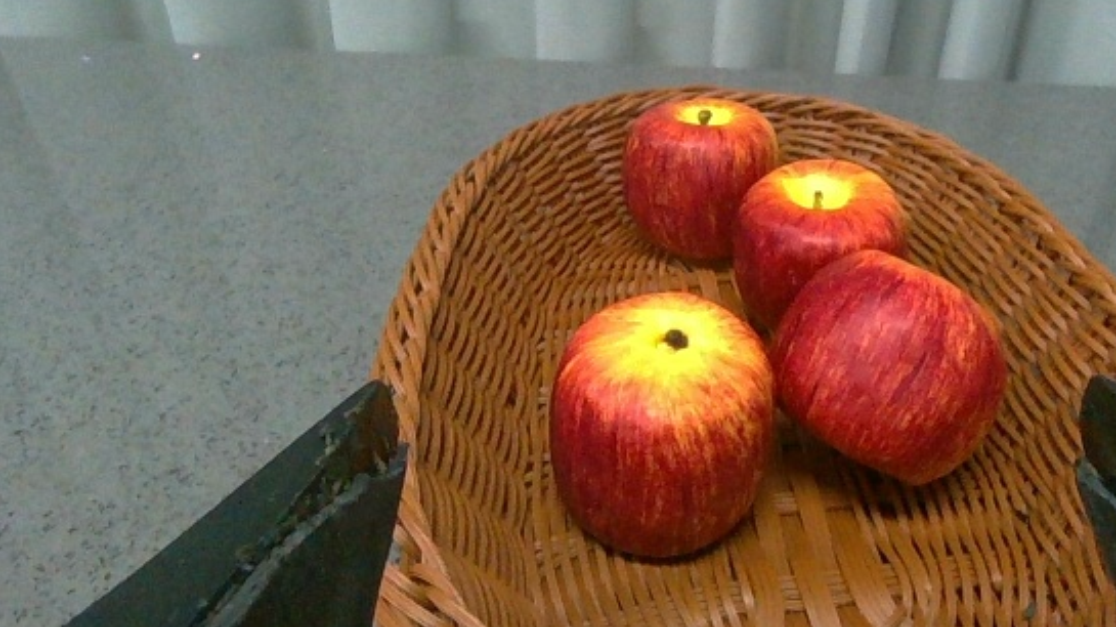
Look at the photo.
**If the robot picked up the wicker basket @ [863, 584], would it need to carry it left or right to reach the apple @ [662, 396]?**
Left

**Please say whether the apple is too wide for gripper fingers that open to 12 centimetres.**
No

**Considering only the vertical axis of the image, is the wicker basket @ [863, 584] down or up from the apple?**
Down

